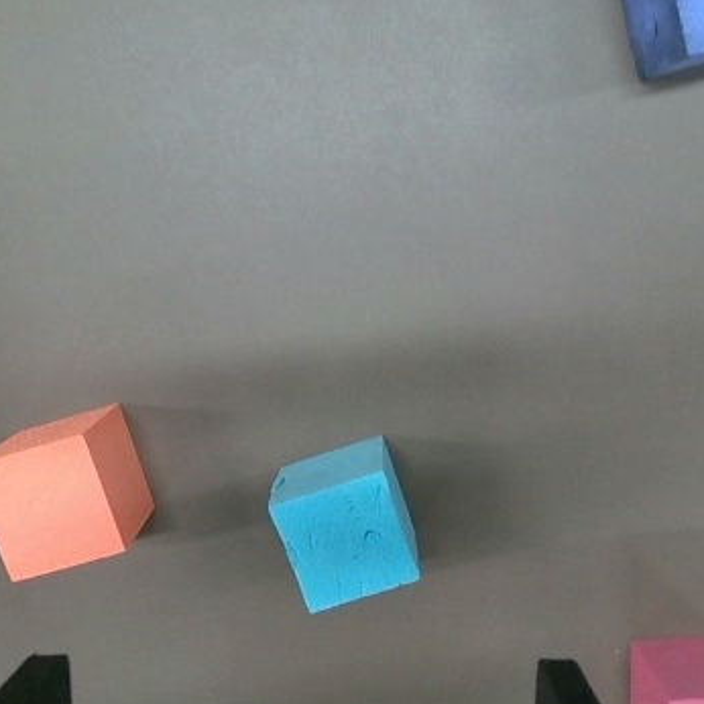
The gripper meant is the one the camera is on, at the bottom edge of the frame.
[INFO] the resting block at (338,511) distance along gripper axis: 210 millimeters
